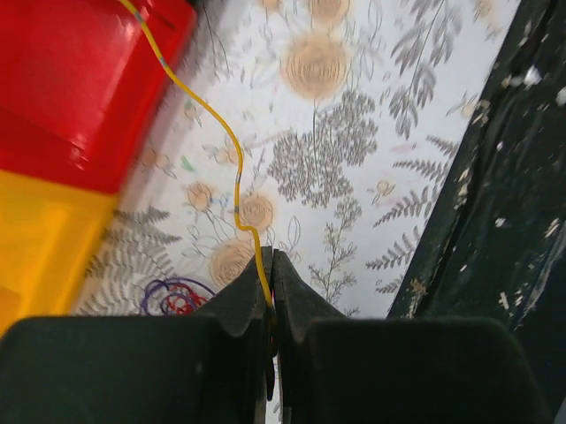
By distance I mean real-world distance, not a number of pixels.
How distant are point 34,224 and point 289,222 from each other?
0.183m

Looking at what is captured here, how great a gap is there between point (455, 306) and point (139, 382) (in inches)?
10.54

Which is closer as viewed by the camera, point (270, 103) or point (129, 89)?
point (129, 89)

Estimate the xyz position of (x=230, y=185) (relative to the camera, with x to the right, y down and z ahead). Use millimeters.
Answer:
(-31, -21, 239)

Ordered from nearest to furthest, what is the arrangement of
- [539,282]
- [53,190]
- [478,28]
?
[53,190]
[478,28]
[539,282]

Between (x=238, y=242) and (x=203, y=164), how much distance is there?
0.059m

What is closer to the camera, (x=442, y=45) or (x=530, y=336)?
(x=442, y=45)

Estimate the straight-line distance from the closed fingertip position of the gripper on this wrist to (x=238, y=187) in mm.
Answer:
99

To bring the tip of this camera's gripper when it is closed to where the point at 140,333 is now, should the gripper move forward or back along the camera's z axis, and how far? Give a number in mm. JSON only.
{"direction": "back", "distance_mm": 117}

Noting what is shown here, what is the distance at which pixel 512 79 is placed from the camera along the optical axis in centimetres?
22.6

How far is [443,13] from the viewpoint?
21.8 centimetres

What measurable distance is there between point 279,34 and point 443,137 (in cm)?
12.7

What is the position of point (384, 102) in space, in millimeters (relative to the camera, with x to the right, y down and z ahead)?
(71, -74, 227)

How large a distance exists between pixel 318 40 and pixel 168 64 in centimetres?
9.7

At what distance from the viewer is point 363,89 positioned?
0.226 meters

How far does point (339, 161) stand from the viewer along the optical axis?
234 mm

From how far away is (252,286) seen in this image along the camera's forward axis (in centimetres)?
9.8

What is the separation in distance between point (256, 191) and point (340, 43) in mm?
110

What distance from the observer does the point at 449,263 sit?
248 mm

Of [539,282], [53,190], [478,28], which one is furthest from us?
[539,282]

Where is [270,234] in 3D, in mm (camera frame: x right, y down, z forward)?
(-4, 13, 243)

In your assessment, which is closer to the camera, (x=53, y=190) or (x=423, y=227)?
(x=53, y=190)

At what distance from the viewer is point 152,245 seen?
24.7cm

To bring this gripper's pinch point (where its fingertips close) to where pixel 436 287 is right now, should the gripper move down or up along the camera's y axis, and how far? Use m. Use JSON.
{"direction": "down", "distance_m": 0.035}

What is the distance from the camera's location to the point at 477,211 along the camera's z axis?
0.790 feet

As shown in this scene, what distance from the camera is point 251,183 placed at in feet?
0.782

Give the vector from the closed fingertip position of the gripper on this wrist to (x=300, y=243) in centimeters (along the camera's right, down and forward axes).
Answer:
(1.8, 0.2, 9.3)
